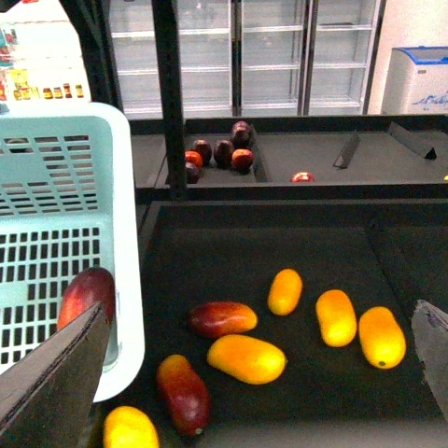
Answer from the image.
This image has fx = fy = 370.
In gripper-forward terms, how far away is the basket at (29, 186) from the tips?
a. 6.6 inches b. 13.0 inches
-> b
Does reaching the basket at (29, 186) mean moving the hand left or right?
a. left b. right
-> a
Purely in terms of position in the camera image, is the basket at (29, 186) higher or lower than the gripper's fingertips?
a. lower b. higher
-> b
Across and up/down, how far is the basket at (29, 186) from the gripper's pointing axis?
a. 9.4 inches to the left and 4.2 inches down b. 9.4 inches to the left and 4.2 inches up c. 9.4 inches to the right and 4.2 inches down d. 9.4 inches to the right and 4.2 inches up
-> a
